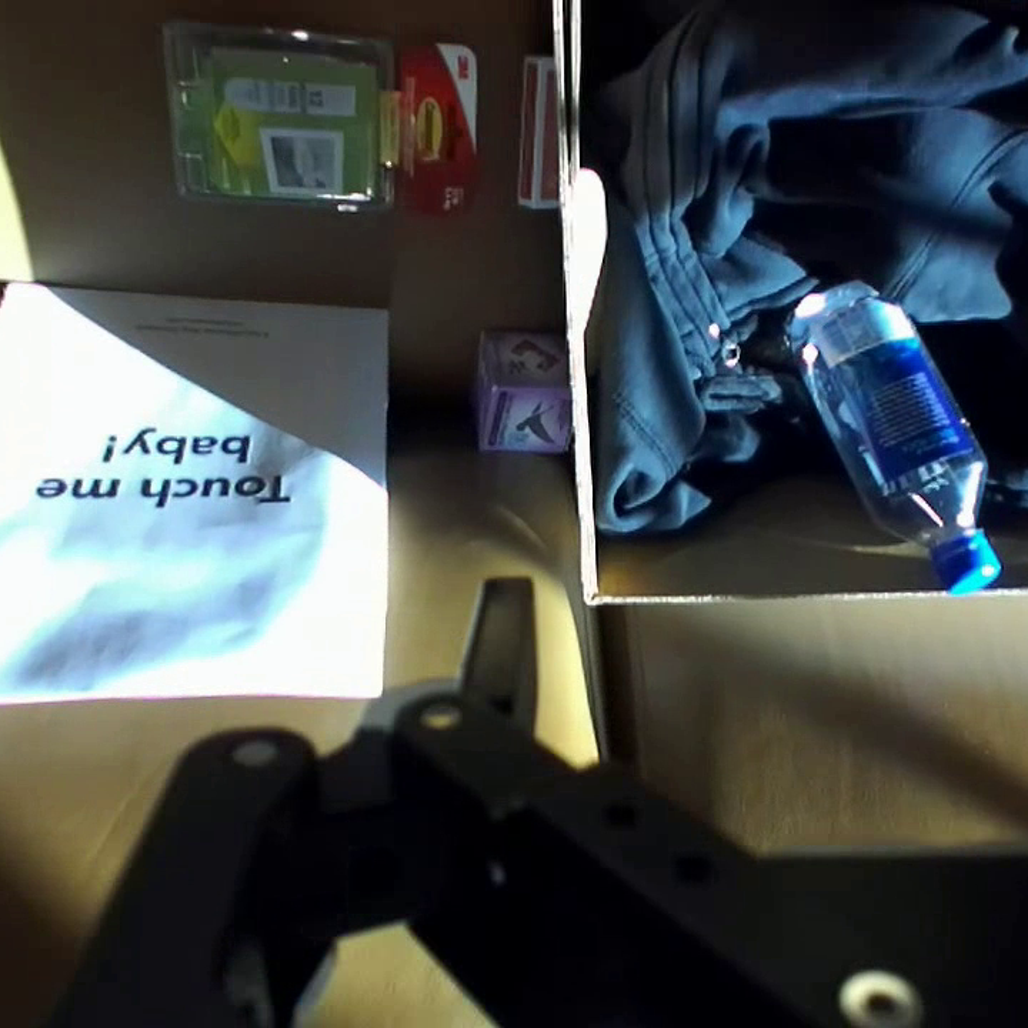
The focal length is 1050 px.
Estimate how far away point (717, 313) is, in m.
0.584
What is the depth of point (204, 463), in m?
0.583
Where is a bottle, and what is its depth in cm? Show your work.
Location: (898, 430)
Opposite edges: (829, 290), (979, 590)
Span in the image = √((979 − 829)² + (590 − 290)²) = 335 px
Physical span ≈ 18.4 cm
Distance = focal length × physical span ÷ span in the image = 1050 × 18.4 ÷ 335 = 57.7 cm
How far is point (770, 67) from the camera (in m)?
0.472
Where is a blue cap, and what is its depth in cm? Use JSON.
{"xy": [968, 566], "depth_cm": 54.1}
